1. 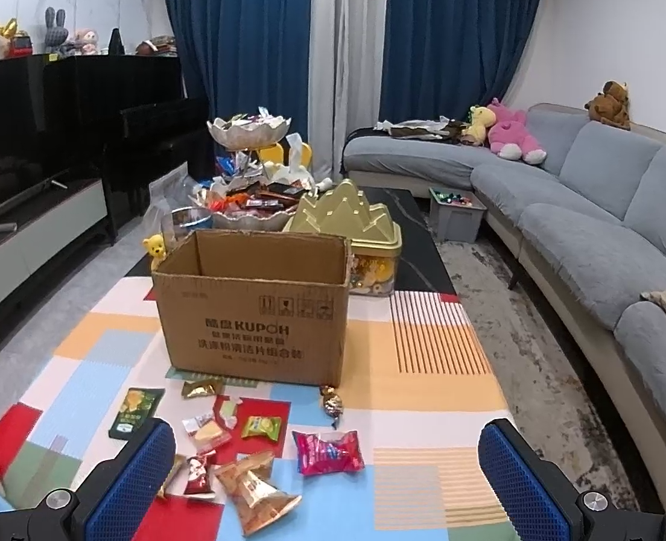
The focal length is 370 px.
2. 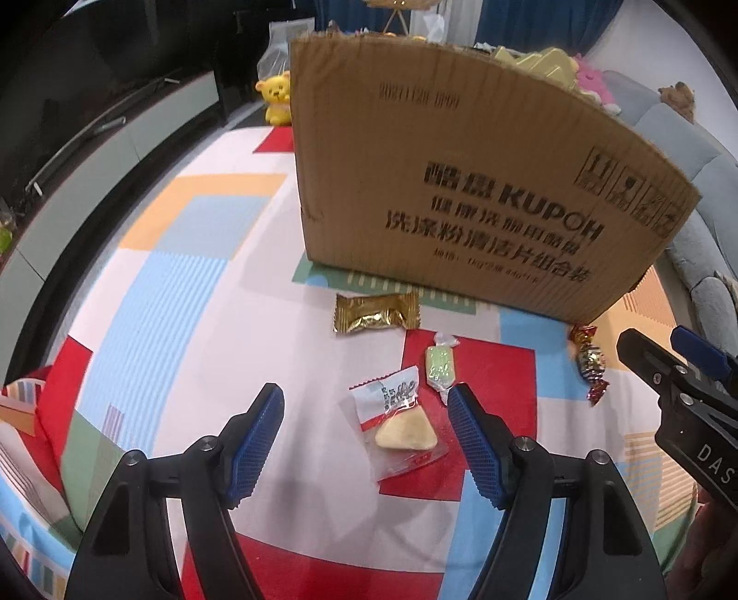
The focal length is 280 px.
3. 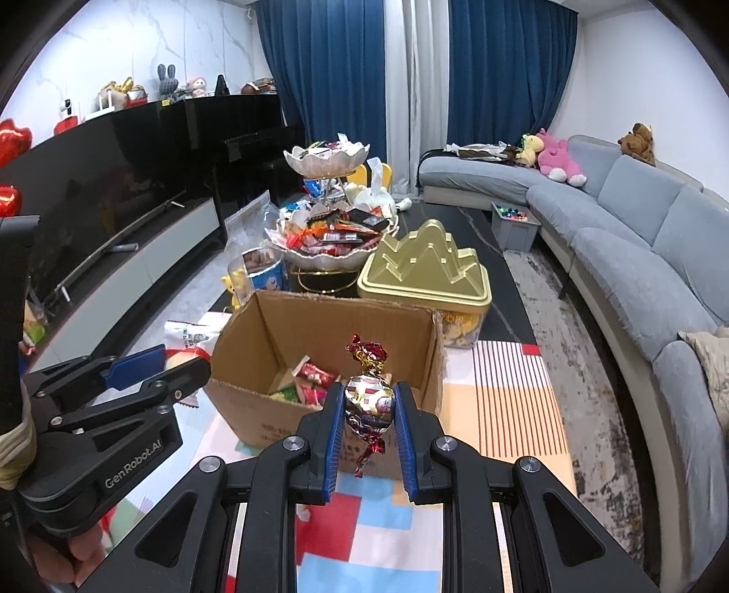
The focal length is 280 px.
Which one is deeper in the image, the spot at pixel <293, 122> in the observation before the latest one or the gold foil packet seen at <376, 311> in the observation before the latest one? the gold foil packet seen at <376, 311> in the observation before the latest one
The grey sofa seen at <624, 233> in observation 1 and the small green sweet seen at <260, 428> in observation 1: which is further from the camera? the grey sofa
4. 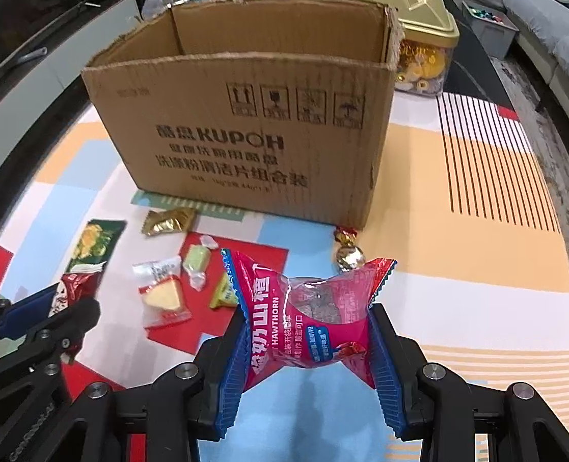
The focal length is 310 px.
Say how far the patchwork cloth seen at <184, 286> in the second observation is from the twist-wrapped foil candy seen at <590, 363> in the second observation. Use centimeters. approx. 31 cm
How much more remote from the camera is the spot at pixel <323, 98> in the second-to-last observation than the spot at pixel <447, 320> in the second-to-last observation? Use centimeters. approx. 152 cm
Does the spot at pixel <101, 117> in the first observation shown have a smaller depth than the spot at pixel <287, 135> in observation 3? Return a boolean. true
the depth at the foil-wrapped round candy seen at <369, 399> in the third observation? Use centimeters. approx. 11 cm
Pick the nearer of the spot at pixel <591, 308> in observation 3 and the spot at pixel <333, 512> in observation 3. the spot at pixel <333, 512> in observation 3
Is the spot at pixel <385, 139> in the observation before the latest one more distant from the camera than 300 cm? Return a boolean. false
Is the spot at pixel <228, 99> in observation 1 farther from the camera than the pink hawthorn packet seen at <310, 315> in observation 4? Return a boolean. true
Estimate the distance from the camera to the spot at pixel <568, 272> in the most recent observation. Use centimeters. approx. 21 cm
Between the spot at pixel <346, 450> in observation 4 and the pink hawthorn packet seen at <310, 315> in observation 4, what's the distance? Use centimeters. approx. 14 cm
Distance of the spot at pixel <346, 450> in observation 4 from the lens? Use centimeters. approx. 17 cm
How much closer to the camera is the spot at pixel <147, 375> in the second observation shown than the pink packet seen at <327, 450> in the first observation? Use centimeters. 18 cm
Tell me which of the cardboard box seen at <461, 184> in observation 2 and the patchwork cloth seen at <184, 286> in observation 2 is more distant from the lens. the patchwork cloth
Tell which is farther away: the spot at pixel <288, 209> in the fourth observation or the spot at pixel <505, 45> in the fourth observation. the spot at pixel <505, 45> in the fourth observation
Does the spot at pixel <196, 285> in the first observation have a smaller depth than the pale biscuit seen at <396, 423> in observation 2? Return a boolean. false
